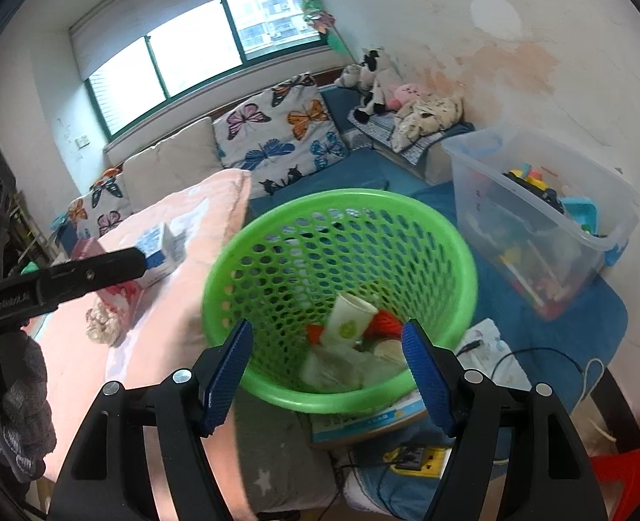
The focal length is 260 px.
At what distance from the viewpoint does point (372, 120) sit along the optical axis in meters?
1.087

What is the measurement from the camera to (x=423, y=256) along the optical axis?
0.301m

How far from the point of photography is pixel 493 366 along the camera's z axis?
37.1 cm

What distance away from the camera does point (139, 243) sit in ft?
1.141

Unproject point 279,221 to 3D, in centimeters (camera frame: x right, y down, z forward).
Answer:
(-5.2, -5.0, 33.7)

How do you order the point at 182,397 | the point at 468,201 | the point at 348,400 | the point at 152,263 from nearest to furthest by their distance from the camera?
the point at 182,397 < the point at 348,400 < the point at 152,263 < the point at 468,201

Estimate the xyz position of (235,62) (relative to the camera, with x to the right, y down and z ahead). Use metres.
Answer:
(-0.670, -1.534, 1.556)

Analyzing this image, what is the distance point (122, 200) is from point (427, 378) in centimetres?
156.0

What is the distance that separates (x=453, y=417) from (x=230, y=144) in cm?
127.8

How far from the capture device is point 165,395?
62 millimetres

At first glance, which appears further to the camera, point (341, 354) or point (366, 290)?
point (366, 290)

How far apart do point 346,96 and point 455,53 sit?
2.196 ft

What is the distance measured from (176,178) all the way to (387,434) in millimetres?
1292

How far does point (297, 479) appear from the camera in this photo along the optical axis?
224 millimetres

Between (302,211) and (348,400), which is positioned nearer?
(348,400)

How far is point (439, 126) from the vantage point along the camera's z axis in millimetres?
725

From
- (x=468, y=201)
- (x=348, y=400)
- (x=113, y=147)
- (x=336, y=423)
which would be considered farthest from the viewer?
(x=113, y=147)

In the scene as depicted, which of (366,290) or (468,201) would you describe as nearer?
(366,290)

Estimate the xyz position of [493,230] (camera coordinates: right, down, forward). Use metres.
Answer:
(0.367, -0.063, 0.474)

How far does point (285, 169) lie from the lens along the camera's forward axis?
1.156 metres

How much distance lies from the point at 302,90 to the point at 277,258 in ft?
3.484

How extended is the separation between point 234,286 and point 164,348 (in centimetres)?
10.9

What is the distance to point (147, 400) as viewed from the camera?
63mm
